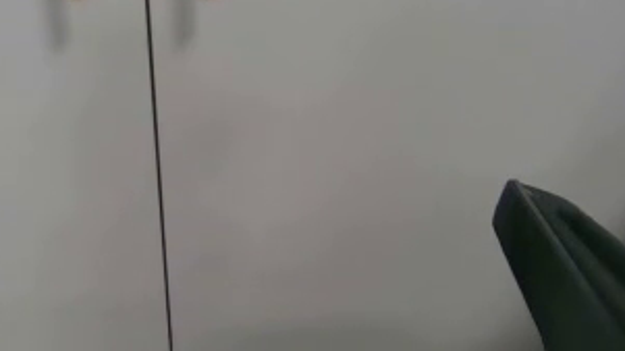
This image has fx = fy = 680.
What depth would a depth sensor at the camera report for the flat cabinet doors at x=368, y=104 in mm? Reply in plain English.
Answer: I'd say 517 millimetres.
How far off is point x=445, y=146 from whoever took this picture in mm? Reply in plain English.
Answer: Roughly 556 millimetres from the viewpoint.
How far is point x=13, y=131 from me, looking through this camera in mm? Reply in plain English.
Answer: 480 millimetres or so.
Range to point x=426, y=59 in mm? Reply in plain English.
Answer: Around 501 millimetres.
